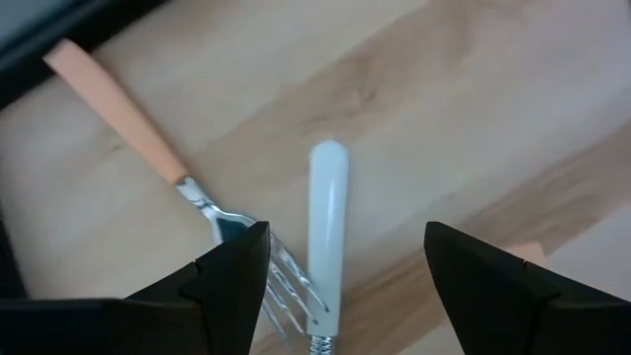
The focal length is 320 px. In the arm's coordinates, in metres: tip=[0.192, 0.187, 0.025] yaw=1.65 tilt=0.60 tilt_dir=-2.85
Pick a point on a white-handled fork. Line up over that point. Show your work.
White-handled fork: pixel (327, 232)
Where the gripper would land: (353, 241)
Offset right in the image ≈ -0.011 m
Offset up in the image ≈ 0.004 m
Image right, in the arm's axes = (cos(yaw), sin(yaw)) = (cos(1.65), sin(1.65)) = (-0.079, 0.997)
Image up, in the arm's axes = (-sin(yaw), cos(yaw)) = (-0.997, -0.079)
Move = offset right * image right + offset up * image up = -0.011 * (-0.079, 0.997) + 0.004 * (-0.997, -0.079) = (-0.003, -0.011) m
Goal = tip + move = (0.192, 0.187) + (-0.003, -0.011) = (0.189, 0.176) m
Distance to move = sqrt((-0.003)^2 + (-0.011)^2) = 0.011 m
Lined up to begin with (within 0.02 m)? 0.011 < 0.02, so yes
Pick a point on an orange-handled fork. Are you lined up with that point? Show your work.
Orange-handled fork: pixel (117, 99)
Where the gripper would land: (353, 241)
Offset right in the image ≈ -0.124 m
Offset up in the image ≈ 0.076 m
Image right, in the arm's axes = (cos(yaw), sin(yaw)) = (cos(1.65), sin(1.65)) = (-0.079, 0.997)
Image up, in the arm's axes = (-sin(yaw), cos(yaw)) = (-0.997, -0.079)
Move = offset right * image right + offset up * image up = -0.124 * (-0.079, 0.997) + 0.076 * (-0.997, -0.079) = (-0.066, -0.130) m
Goal = tip + move = (0.192, 0.187) + (-0.066, -0.130) = (0.126, 0.057) m
Distance to move = sqrt((-0.066)^2 + (-0.130)^2) = 0.146 m
Lined up (within 0.02 m)? 0.146 >= 0.02, so no
